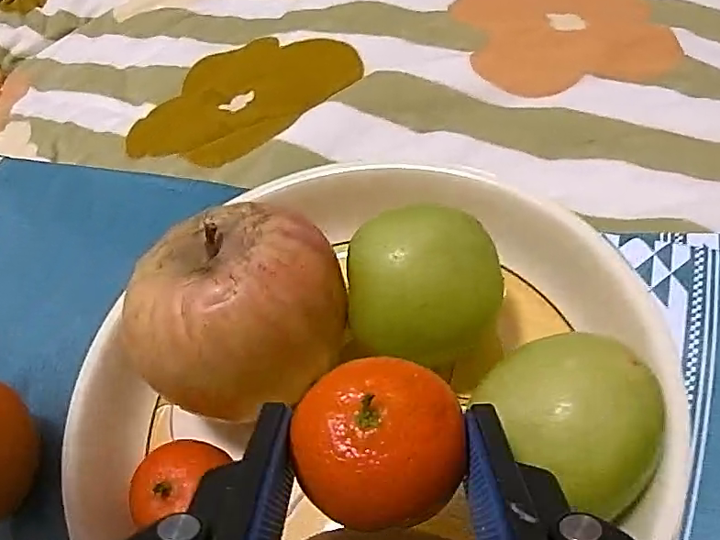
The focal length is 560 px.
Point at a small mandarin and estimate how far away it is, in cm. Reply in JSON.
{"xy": [378, 444], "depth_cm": 9.9}
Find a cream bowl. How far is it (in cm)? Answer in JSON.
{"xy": [639, 288], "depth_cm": 16.3}
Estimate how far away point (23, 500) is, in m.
0.178
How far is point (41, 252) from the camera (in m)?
0.282
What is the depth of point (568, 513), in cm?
8.0
